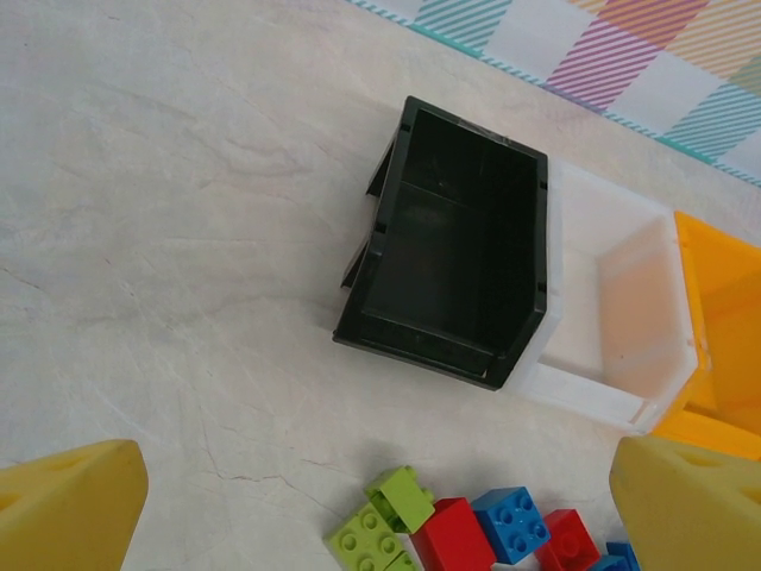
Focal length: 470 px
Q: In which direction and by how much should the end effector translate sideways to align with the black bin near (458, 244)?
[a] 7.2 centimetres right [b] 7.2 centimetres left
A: [a] 7.2 centimetres right
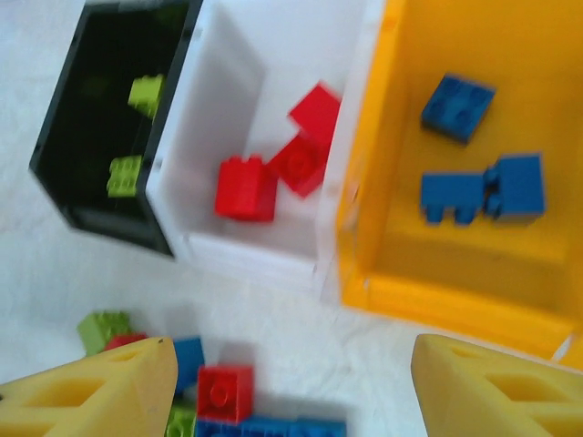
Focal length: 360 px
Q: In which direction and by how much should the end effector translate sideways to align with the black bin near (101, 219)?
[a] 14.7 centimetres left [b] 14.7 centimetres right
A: [a] 14.7 centimetres left
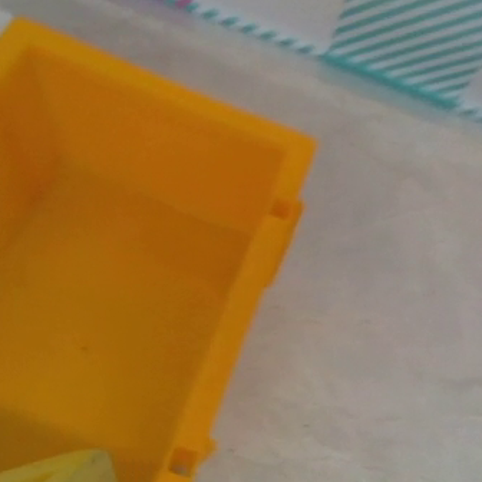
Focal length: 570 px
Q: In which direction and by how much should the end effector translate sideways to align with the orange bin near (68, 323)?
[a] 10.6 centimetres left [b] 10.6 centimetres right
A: [a] 10.6 centimetres left
